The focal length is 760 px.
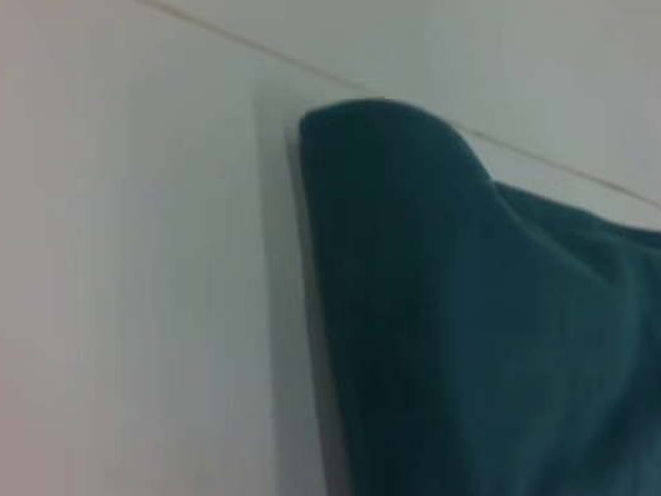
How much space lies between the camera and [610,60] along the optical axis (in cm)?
53.1

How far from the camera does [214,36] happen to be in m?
0.291

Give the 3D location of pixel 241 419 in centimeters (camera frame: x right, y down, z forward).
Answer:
(-2.5, 4.9, 21.6)

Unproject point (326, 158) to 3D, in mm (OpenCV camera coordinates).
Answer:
(-1, -33, 275)

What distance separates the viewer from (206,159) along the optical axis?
0.257 meters

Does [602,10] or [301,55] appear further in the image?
[602,10]

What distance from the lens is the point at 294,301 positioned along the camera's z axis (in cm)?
25.0

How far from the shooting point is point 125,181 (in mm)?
231

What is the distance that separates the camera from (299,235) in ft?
0.873

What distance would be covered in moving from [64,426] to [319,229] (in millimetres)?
115

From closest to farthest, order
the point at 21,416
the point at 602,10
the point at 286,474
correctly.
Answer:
the point at 21,416, the point at 286,474, the point at 602,10

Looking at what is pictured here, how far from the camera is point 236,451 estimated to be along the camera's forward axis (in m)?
0.210

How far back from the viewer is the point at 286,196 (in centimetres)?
27.2

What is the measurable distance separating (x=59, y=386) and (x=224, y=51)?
0.499 feet

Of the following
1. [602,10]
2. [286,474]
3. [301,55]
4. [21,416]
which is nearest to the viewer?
[21,416]

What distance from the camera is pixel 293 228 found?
0.872 feet

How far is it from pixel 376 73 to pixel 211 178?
0.411 ft

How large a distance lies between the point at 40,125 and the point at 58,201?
0.086 feet

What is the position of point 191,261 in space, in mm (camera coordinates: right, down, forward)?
(-43, 4, 232)

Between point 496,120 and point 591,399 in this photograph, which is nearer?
point 591,399

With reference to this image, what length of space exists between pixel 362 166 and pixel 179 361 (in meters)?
0.097

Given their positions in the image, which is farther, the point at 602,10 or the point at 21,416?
the point at 602,10

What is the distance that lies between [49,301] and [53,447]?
0.126 feet
